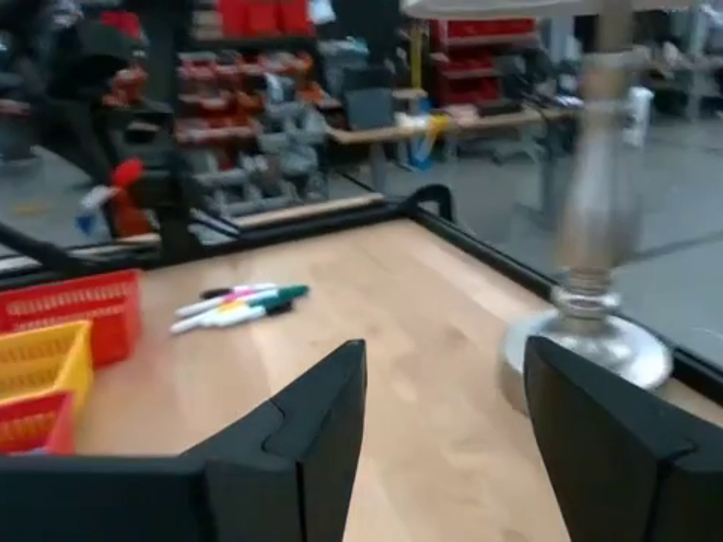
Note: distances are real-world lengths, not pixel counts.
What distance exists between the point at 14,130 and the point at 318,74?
1.958 metres

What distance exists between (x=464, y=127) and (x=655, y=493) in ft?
8.315

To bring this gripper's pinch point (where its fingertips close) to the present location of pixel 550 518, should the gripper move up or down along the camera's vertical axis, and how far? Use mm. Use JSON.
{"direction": "down", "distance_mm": 124}

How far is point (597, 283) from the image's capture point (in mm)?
324

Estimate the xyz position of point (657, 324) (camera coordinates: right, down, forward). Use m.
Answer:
(1.207, 0.218, 1.890)

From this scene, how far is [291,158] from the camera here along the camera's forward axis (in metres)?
2.277

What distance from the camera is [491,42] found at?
14.488ft

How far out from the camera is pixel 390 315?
0.509 m

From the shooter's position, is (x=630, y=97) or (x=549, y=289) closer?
(x=630, y=97)

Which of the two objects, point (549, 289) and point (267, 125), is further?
point (267, 125)

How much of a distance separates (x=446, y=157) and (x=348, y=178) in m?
1.174

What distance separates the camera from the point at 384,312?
51.4cm

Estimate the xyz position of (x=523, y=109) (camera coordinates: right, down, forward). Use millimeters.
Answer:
(871, -870, 2554)

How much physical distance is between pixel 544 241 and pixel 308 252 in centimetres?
236.8

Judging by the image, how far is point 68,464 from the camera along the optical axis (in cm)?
3.7

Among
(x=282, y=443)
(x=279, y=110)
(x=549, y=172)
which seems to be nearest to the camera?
(x=282, y=443)

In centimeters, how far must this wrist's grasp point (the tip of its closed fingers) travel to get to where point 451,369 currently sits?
31.4

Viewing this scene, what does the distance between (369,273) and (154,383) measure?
0.275 metres

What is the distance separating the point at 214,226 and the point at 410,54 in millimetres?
3949

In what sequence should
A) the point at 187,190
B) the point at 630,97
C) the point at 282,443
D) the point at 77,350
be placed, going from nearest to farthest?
the point at 282,443
the point at 630,97
the point at 77,350
the point at 187,190

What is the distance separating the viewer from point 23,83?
429 mm

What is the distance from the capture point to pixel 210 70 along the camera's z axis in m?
2.069

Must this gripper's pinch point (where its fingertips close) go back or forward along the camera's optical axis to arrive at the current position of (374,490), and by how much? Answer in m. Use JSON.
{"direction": "forward", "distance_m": 0.197}

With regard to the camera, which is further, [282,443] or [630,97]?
[630,97]

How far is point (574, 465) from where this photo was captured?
7.9cm

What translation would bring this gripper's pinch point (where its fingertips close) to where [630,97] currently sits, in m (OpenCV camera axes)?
(0.144, -0.124, 0.173)

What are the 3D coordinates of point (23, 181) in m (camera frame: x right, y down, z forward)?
(-3.030, -0.805, 4.568)
